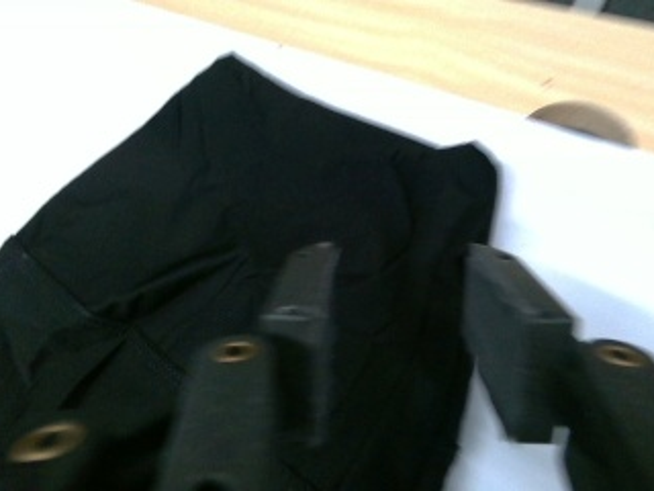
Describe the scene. A black piece of fabric with a visible seam lies slightly wrinkled on a white surface. Blurry dark gripper fingers with brass-colored fittings reach in from the bottom edge. A strip of light wood with a rounded cutout or hole runs along the top right.
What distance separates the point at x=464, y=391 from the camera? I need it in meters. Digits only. 0.130
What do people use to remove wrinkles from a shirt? An iron or steamer
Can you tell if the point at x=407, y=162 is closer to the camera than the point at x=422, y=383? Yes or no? No.
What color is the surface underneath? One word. White
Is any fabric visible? Yes, a black cloth.
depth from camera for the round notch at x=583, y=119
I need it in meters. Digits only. 0.198
